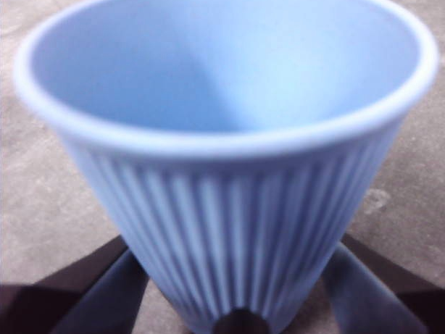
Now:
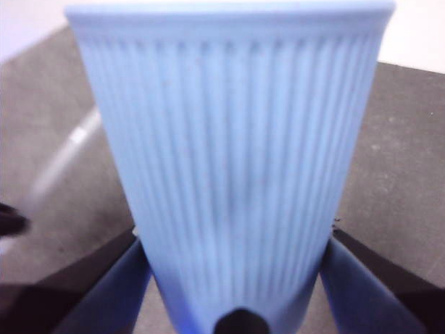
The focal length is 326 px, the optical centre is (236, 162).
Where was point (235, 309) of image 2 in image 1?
moved
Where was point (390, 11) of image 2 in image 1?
moved
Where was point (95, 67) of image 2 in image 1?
moved
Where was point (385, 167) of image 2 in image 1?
out of view
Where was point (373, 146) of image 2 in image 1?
out of view
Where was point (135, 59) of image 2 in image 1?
moved
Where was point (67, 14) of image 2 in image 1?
moved
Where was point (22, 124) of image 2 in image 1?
out of view
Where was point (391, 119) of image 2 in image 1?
out of view
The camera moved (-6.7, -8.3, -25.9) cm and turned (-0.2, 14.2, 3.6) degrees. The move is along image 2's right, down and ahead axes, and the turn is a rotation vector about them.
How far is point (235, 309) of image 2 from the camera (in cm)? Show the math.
Match in image 1: it moved, so can't triangulate
Depth by eye: about 8.3 cm
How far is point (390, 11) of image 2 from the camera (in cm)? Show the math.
Match in image 1: it moved, so can't triangulate
Depth by eye: about 5.8 cm
